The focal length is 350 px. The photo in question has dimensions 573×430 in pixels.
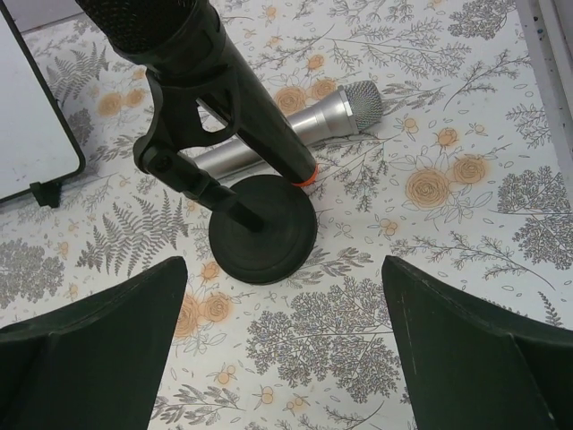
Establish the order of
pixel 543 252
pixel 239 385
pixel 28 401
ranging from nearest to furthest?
pixel 28 401 → pixel 543 252 → pixel 239 385

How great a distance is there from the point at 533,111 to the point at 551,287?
16.1 cm

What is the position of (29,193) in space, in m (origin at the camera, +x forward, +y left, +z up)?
(0.483, 0.356, 0.035)

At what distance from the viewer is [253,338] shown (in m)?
0.341

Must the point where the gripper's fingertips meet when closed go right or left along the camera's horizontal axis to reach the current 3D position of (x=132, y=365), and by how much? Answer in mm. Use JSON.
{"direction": "left", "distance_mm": 41}

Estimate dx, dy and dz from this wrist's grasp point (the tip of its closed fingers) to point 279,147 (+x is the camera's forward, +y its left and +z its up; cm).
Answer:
(11.5, 0.4, 7.3)

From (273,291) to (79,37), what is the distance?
0.513 meters

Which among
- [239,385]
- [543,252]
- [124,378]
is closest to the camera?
[124,378]

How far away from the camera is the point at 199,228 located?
0.391m

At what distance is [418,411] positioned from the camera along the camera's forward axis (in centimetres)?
11.0

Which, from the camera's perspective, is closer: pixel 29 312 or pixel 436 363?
pixel 436 363

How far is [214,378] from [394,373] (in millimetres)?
170

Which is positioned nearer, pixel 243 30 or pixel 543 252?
pixel 543 252

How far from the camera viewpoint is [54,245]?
0.444 metres

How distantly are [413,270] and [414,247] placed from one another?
214 millimetres

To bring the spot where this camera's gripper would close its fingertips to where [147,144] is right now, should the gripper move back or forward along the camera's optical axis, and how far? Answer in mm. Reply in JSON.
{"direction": "forward", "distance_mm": 43}

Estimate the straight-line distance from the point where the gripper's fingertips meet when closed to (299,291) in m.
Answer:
0.199

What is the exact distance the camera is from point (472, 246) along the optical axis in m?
0.309

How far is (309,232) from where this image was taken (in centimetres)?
33.9

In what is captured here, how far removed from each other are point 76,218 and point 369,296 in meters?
0.373

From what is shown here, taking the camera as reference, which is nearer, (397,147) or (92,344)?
(92,344)

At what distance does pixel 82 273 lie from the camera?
0.420m

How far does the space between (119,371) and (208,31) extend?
0.138 metres

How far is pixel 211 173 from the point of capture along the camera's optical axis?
0.381 metres

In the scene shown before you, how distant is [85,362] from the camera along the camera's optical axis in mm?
74

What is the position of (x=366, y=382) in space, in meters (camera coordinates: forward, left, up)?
(0.304, -0.069, -0.142)

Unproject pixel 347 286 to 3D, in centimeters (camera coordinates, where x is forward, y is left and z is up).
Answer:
(33.0, -5.7, -6.3)
